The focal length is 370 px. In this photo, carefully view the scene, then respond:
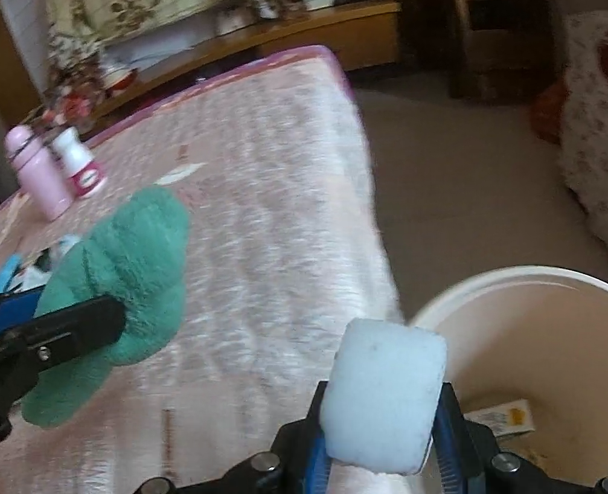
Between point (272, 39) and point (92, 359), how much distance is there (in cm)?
142.4

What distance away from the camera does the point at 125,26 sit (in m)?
1.32

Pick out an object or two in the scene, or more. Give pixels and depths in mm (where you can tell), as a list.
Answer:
- small box (500, 417): 376 mm
- white sponge block (382, 403): 80 mm
- pink flask (38, 177)

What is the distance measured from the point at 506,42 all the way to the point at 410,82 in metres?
0.50

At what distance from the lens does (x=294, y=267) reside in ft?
0.83

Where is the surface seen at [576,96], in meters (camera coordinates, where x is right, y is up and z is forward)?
(0.561, 0.355, 0.600)

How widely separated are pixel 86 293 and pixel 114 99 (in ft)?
5.25

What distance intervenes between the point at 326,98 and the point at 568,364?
1.421 feet

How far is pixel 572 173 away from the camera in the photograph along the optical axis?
2.332 feet

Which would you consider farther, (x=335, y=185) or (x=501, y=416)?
(x=501, y=416)

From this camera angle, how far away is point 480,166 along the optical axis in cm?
96.0

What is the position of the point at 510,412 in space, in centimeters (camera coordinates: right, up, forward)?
(25.1, -20.4, 37.5)

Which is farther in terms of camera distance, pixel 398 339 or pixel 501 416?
pixel 501 416

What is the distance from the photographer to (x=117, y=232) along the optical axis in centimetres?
12.9

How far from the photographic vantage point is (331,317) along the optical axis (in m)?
0.21

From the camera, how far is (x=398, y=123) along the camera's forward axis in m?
1.24

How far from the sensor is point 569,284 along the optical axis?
262mm

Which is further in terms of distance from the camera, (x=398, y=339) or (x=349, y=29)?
(x=349, y=29)
